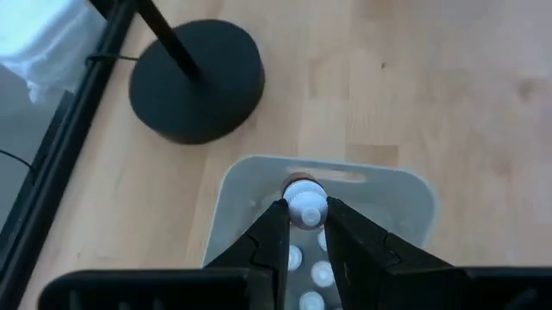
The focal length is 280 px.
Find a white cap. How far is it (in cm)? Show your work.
Pixel: (321, 271)
Edge pixels: (323, 261), (323, 287)
Apparent span = 287 - 261 = 26 px
Real span ≈ 1.9 cm
Distance = focal length × real span / apparent span = 280 × 1.9 / 26 = 20.5 cm
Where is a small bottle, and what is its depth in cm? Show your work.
Pixel: (296, 255)
Edge pixels: (295, 246), (295, 269)
Apparent span = 269 - 246 = 23 px
Real span ≈ 1.9 cm
Distance = focal length × real span / apparent span = 280 × 1.9 / 23 = 23.1 cm
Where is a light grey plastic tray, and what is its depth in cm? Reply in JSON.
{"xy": [390, 195], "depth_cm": 20.8}
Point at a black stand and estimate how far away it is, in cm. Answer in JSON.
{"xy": [198, 82], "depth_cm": 28.8}
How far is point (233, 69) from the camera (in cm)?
28.7
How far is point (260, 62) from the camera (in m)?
0.285
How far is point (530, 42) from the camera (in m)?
0.271
